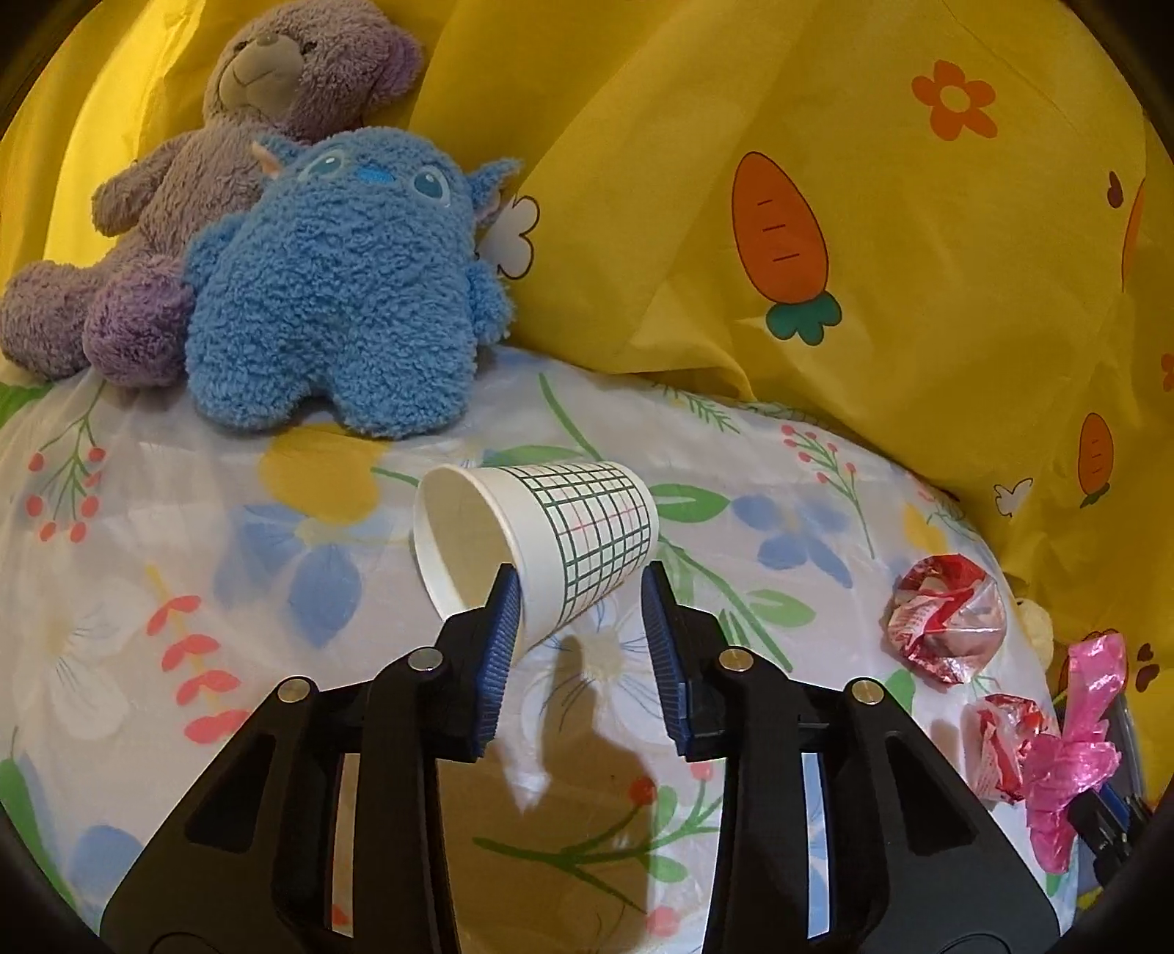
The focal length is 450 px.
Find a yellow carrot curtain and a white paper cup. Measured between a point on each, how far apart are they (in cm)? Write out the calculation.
Yellow carrot curtain: at (843, 183), depth ≈ 24.9 cm
White paper cup: at (542, 543), depth ≈ 12.6 cm
Offset in the image plane ≈ 32.2 cm
Depth offset = 24.9 − 12.6 = 12.3 cm
Total distance = √(offset in the image plane² + depth offset²) = √(32.2² + 12.3²) = 34.5 cm
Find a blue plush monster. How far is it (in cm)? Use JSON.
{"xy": [345, 286], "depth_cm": 17.8}
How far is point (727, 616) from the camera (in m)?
0.202
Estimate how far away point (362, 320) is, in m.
0.189
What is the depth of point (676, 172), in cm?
19.3
